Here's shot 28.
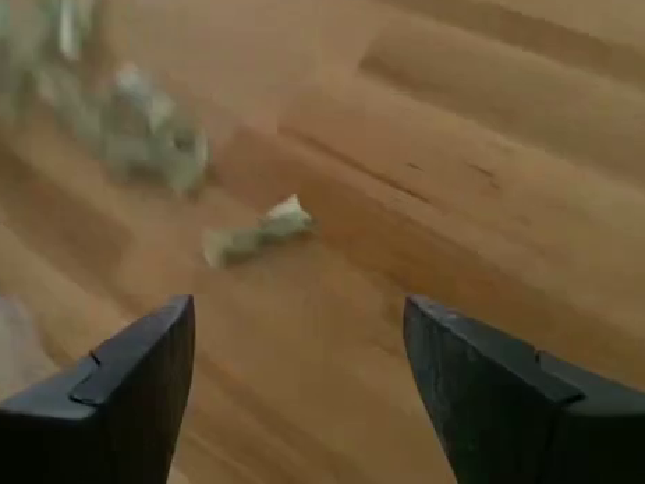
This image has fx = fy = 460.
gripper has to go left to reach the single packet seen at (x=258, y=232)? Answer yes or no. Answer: yes
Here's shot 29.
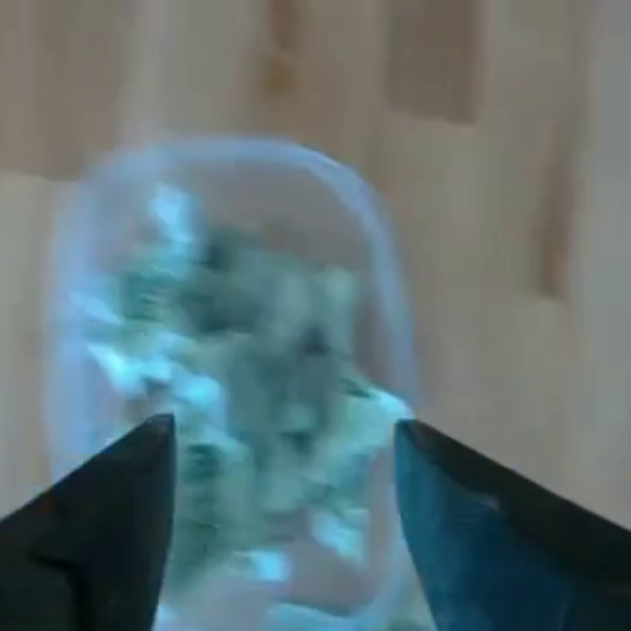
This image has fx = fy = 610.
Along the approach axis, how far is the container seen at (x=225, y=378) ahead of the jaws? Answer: about 9.8 centimetres
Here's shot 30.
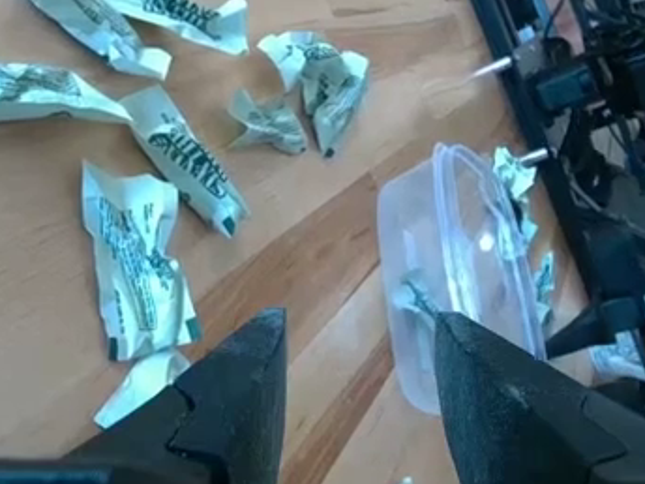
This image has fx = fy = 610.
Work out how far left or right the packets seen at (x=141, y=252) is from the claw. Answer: 6.2 centimetres left
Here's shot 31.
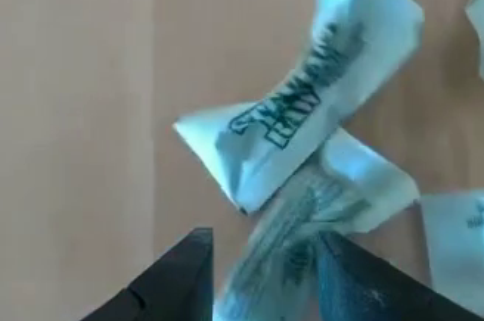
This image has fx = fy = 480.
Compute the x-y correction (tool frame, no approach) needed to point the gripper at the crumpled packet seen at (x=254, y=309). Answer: 0.4 centimetres left, then 1.1 centimetres down
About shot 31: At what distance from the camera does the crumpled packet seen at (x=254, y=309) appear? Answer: about 11.0 centimetres
